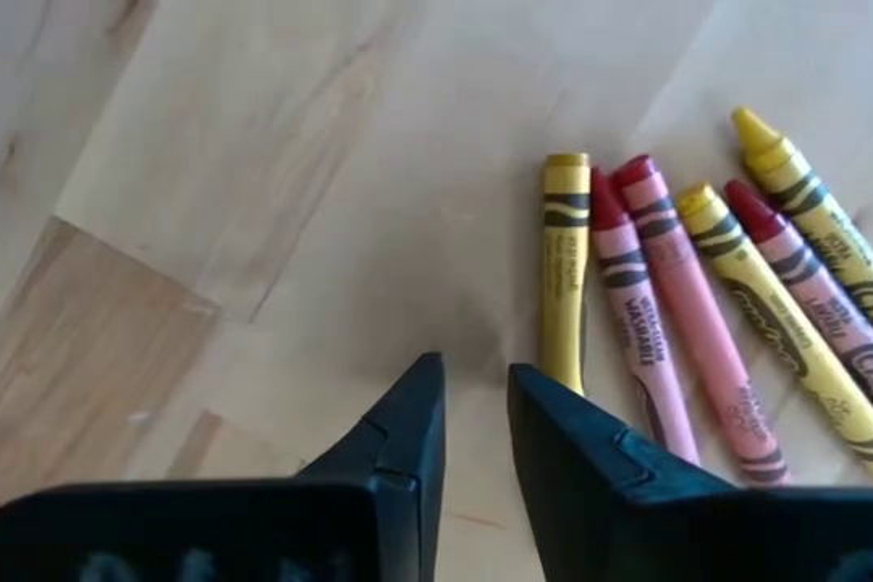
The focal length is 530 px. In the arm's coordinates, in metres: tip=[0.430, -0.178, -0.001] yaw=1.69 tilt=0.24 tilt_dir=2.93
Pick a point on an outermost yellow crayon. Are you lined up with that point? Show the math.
Outermost yellow crayon: pixel (566, 168)
Where the gripper would land: (485, 375)
Error right in the picture ≈ 0.013 m
Error up in the picture ≈ 0.043 m
Picture right, in the arm's axes = (cos(yaw), sin(yaw)) = (cos(1.69), sin(1.69)) = (-0.119, 0.993)
Picture up, in the arm's axes = (-sin(yaw), cos(yaw)) = (-0.993, -0.119)
Move = error right · picture right + error up · picture up = 0.013 · (-0.119, 0.993) + 0.043 · (-0.993, -0.119) = (-0.044, 0.008) m
Target = tip + move = (0.430, -0.178) + (-0.044, 0.008) = (0.386, -0.170) m
Length of the move = √((-0.044)² + 0.008²) = 0.045 m
Lined up (within 0.02 m)? 0.045 ≥ 0.02, so no
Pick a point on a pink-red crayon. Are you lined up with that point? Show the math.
Pink-red crayon: pixel (684, 291)
Where the gripper would land: (485, 375)
Error right in the picture ≈ 0.038 m
Error up in the picture ≈ 0.019 m
Picture right, in the arm's axes = (cos(yaw), sin(yaw)) = (cos(1.69), sin(1.69)) = (-0.119, 0.993)
Picture up, in the arm's axes = (-sin(yaw), cos(yaw)) = (-0.993, -0.119)
Move = error right · picture right + error up · picture up = 0.038 · (-0.119, 0.993) + 0.019 · (-0.993, -0.119) = (-0.023, 0.035) m
Target = tip + move = (0.430, -0.178) + (-0.023, 0.035) = (0.407, -0.143) m
Length of the move = √((-0.023)² + 0.035²) = 0.042 m
Lined up (within 0.02 m)? 0.042 ≥ 0.02, so no
